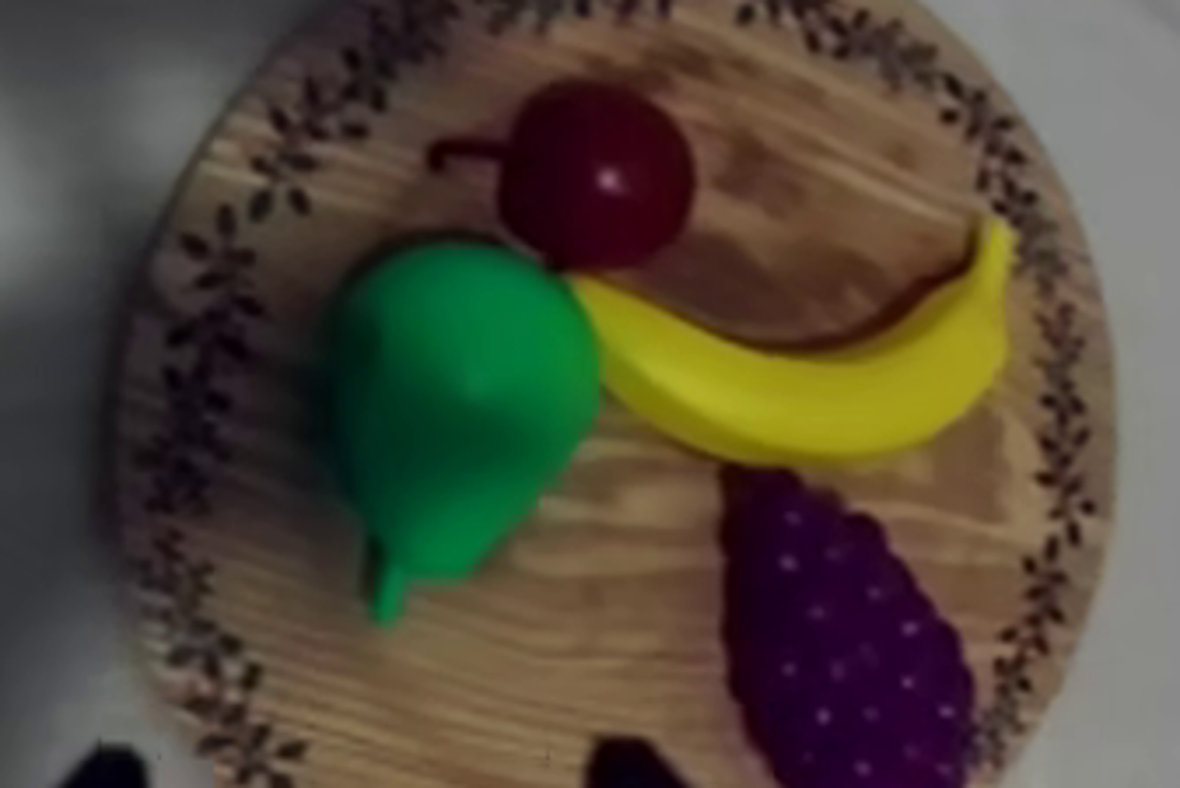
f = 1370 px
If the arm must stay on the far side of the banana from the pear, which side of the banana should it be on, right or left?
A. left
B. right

B.

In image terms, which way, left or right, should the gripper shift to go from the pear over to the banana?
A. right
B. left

A.

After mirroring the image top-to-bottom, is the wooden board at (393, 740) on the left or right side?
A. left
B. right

A.

